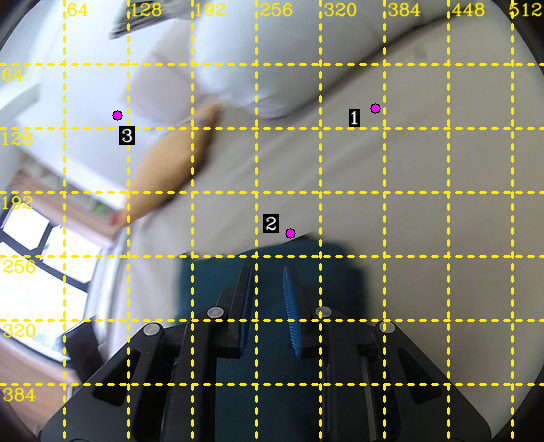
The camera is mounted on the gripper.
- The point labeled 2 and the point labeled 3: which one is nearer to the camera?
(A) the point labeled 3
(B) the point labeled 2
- B
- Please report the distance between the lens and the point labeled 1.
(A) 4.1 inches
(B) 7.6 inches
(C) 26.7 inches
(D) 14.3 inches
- B
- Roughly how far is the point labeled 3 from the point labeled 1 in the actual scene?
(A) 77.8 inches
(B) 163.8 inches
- A
